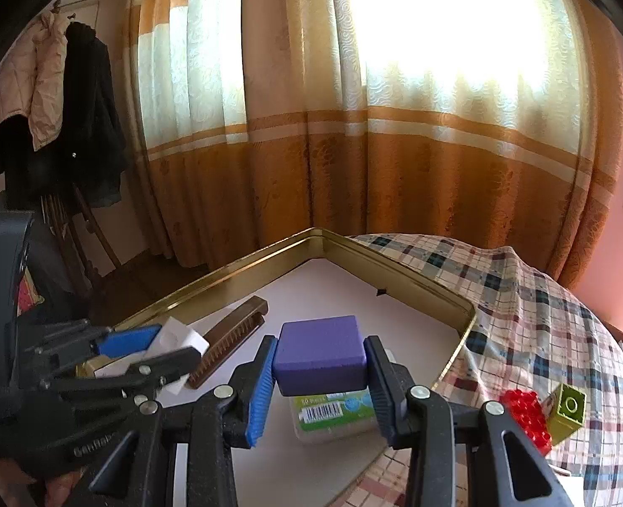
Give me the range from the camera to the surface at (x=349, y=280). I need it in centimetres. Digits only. 27.2
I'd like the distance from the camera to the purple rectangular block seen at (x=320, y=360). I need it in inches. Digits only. 3.8
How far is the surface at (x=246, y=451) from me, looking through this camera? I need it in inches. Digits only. 5.0
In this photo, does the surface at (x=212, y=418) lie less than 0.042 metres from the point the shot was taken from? No.
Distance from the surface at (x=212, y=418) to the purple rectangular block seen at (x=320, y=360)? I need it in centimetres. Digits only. 5.0
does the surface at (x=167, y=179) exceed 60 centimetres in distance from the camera Yes.
